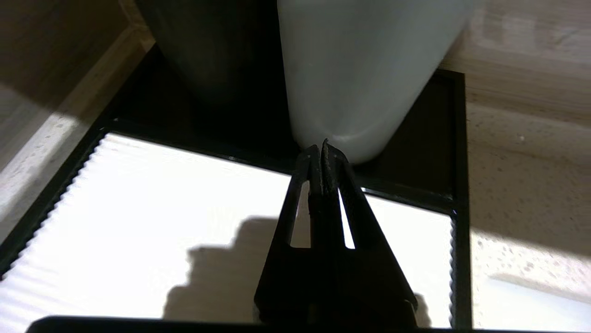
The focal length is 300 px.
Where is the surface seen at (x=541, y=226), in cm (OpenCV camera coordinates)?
(18.2, 4.2, 22.2)

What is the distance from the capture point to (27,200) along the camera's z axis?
0.685ft

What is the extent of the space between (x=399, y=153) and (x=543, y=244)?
12.1 centimetres

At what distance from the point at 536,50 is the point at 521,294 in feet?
0.581

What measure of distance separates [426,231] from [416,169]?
0.050m

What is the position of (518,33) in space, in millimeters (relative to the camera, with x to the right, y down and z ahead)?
(161, -99, 216)

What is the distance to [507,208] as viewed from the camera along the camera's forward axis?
0.748ft

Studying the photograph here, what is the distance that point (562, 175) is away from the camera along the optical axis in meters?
0.238

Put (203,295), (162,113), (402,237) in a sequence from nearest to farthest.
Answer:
(203,295)
(402,237)
(162,113)

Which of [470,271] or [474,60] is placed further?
[474,60]

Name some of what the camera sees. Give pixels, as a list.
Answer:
- grey cup [364,69]

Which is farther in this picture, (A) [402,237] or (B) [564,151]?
(B) [564,151]

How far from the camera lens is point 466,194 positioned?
0.226m

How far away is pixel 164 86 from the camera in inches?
9.99

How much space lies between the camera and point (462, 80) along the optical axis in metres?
0.257

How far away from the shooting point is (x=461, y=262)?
0.205 metres

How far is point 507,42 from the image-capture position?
0.731ft

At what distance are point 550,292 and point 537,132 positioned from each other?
0.130 metres
